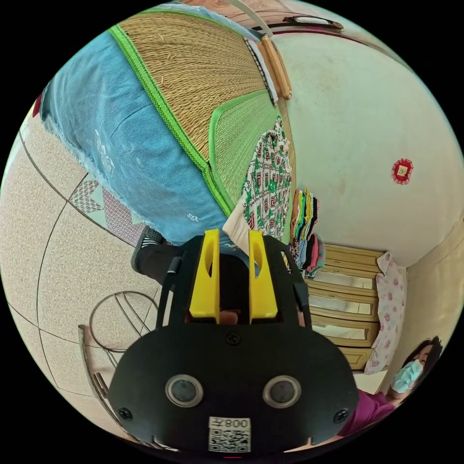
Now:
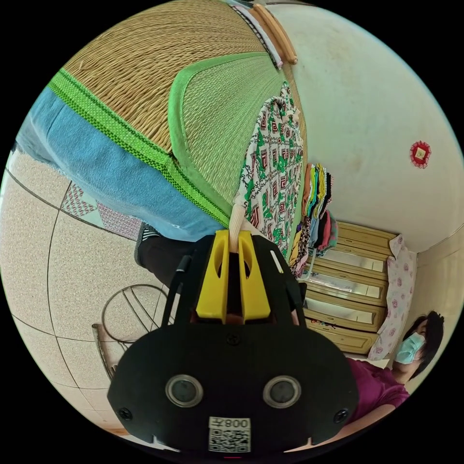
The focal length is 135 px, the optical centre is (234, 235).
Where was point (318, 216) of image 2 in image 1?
[306, 238]
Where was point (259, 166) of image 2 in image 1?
[255, 184]
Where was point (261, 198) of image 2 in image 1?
[256, 208]
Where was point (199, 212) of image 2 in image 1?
[215, 206]
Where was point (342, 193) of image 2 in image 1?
[328, 216]
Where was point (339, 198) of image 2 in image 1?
[325, 222]
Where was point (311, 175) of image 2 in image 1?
[299, 200]
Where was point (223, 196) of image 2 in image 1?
[231, 198]
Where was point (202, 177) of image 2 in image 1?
[221, 182]
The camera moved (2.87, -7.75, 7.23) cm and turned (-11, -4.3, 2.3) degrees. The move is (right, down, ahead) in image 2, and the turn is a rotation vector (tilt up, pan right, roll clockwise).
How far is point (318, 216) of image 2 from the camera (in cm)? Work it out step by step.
Same point in image 1: (306, 238)
Lens distortion: too large to triangulate
Depth by eye ≈ 137.5 cm
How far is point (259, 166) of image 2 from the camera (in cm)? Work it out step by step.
Same point in image 1: (255, 184)
Lens distortion: too large to triangulate
Depth by eye ≈ 30.7 cm
